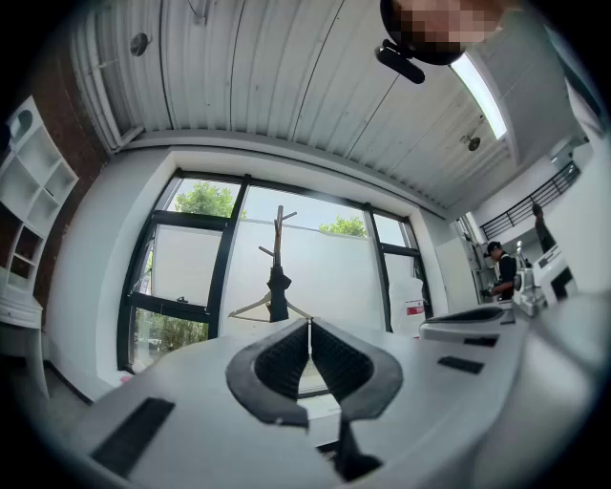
Q: please estimate depth for the surface at (214, 220)
Report lengths in meters.
A: 1.21 metres
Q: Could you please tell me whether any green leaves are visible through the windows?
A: Yes, green leaves are visible through the windows.
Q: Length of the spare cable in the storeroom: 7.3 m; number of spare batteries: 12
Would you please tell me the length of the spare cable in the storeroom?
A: 7.3 m
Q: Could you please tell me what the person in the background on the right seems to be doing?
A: Working at a counter
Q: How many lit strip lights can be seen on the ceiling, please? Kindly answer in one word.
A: One
Q: Does the stand at (277, 234) fall at a range of less than 0.53 metres from the camera? Return a boolean.
A: False
